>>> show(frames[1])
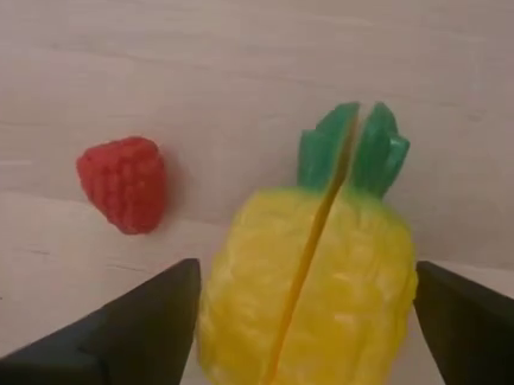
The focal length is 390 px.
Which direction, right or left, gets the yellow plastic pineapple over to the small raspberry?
left
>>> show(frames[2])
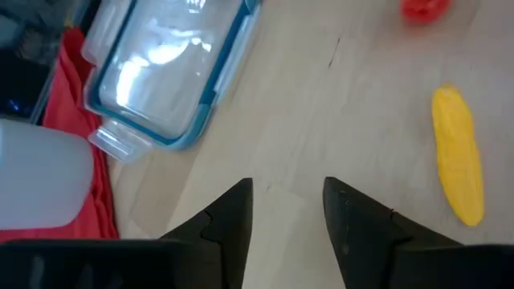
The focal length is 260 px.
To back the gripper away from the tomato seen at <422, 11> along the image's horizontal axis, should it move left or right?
left
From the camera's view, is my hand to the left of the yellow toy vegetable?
yes
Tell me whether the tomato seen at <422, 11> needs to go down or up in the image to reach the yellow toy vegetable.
down
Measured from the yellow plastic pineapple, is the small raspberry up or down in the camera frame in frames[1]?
up
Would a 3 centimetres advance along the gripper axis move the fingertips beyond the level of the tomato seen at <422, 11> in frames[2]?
no
